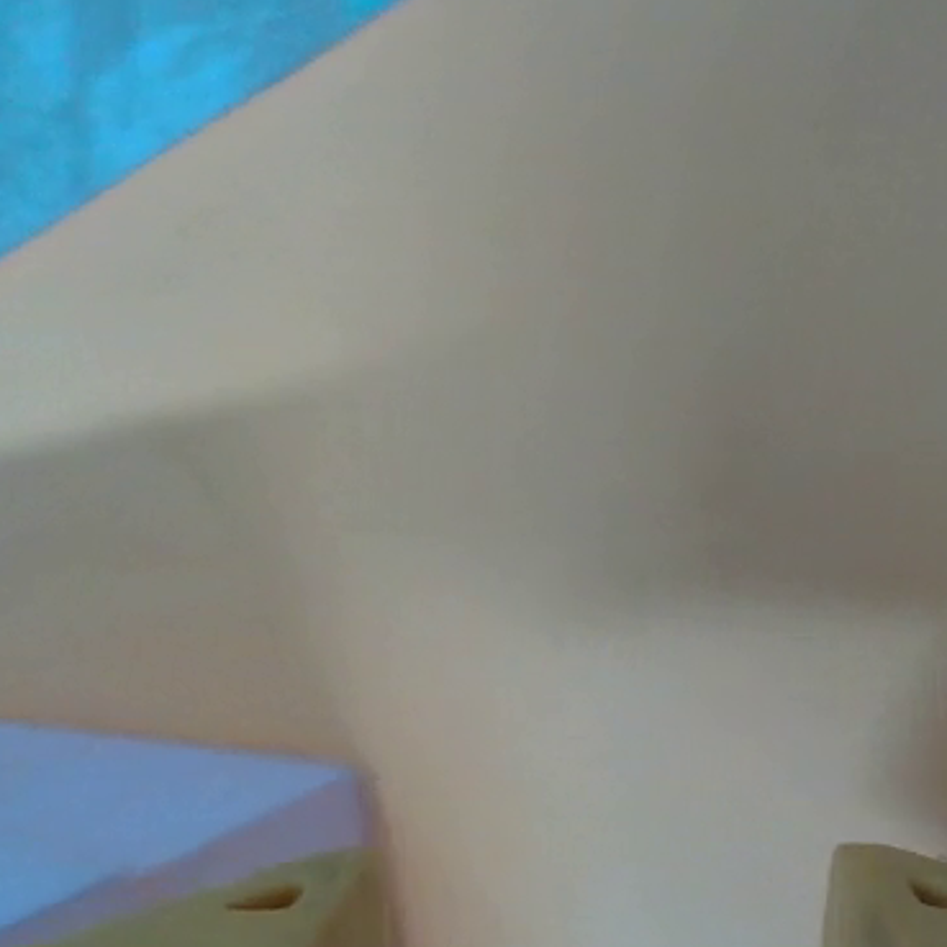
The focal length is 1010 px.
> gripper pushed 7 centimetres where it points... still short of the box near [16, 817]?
No.
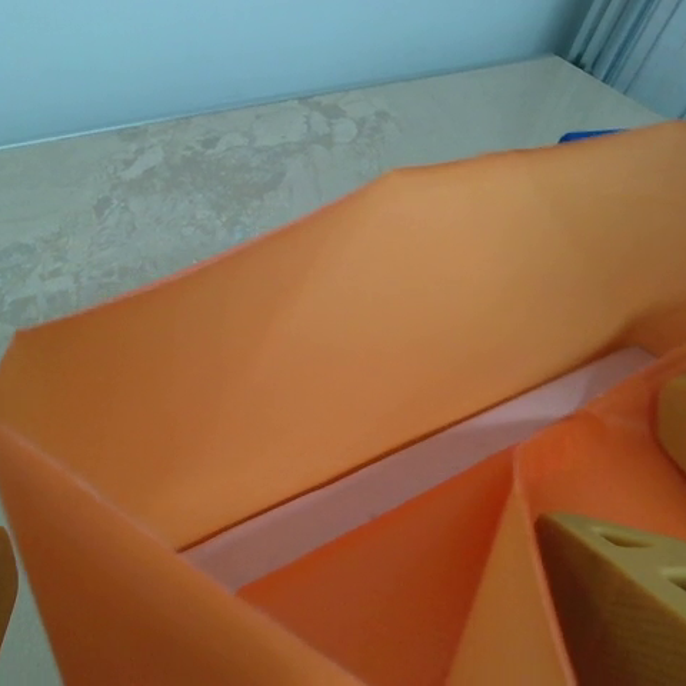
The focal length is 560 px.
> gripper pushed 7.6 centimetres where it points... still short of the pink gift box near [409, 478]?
No.
